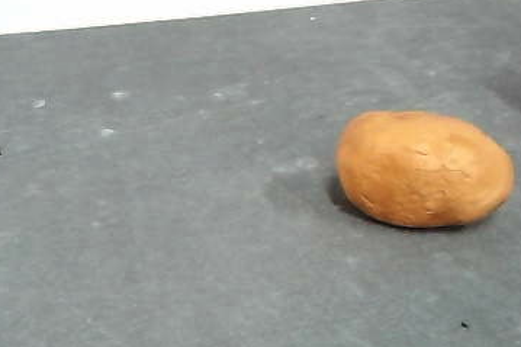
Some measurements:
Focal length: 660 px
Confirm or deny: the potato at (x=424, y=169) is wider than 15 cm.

no

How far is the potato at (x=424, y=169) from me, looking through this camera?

0.338 m

